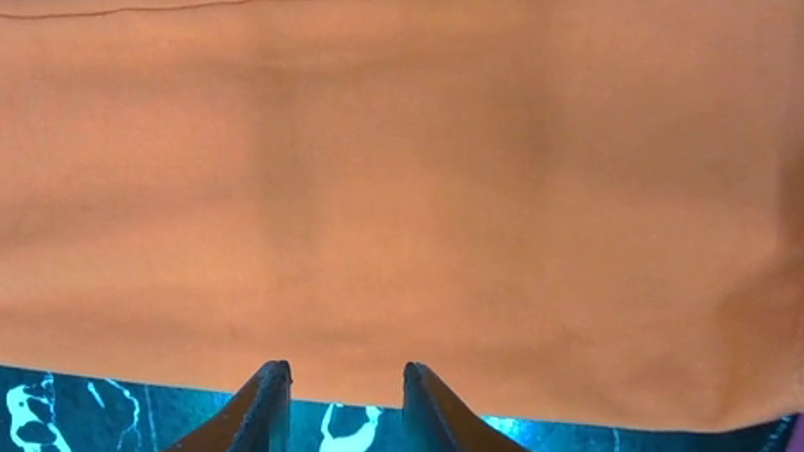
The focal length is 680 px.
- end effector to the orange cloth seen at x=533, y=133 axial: 8.8 centimetres
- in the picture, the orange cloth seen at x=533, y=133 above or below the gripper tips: above
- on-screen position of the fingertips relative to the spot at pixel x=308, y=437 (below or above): above
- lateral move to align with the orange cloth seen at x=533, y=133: 5.8 centimetres right
